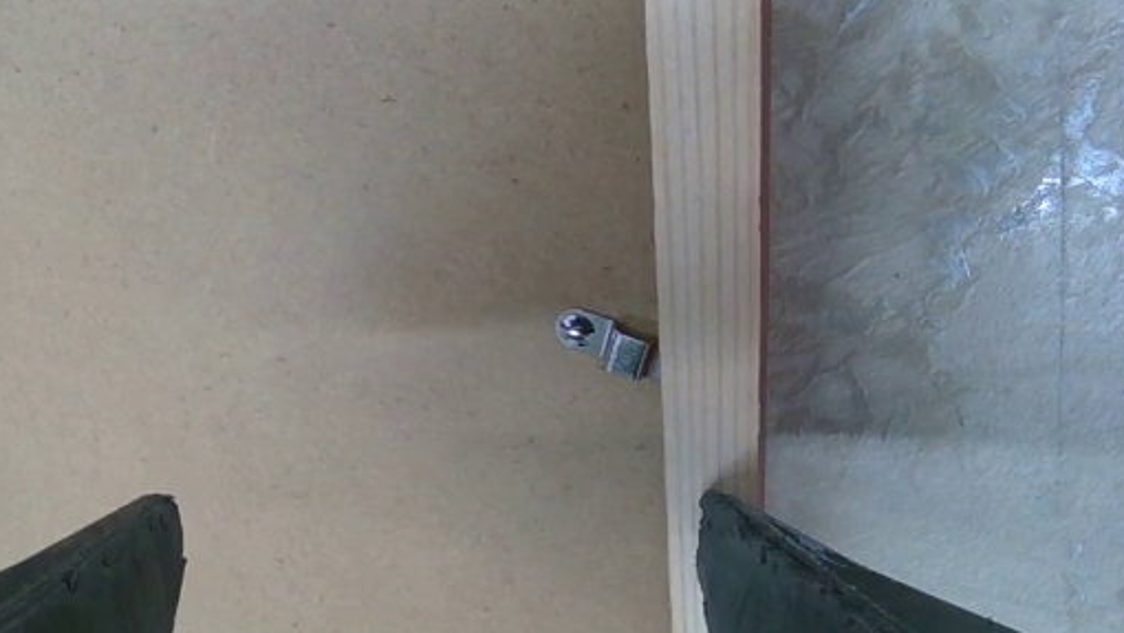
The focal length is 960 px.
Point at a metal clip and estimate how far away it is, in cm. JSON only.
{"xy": [591, 331], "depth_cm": 16.1}
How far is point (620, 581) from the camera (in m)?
0.186
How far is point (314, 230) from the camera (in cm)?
17.3
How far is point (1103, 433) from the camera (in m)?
0.143
